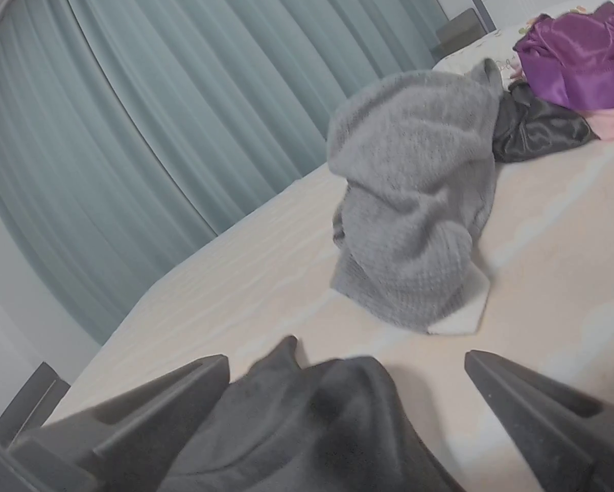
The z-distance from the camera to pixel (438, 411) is 98 millimeters.
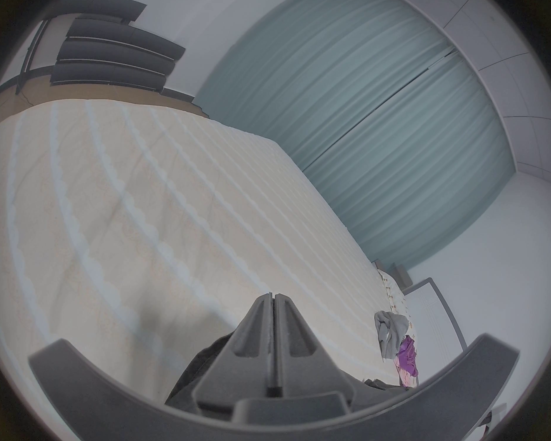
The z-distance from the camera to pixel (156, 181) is 193 millimeters.
